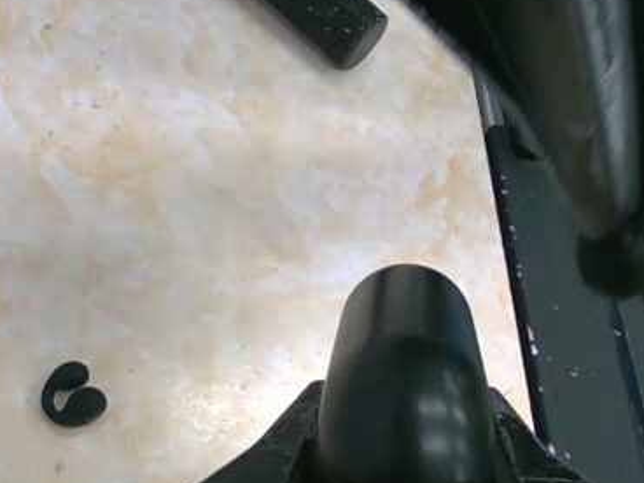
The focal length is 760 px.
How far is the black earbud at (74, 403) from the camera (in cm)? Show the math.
Real size: about 2.5 cm
Endpoints: (54, 371), (86, 423)
Apparent size = sqrt((86 - 54)^2 + (423 - 371)^2) = 61 px
Depth = focal length * real size / apparent size = 760 * 2.5 / 61 = 31.1 cm
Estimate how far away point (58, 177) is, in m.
0.349
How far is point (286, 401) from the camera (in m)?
0.344
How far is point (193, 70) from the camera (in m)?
0.405
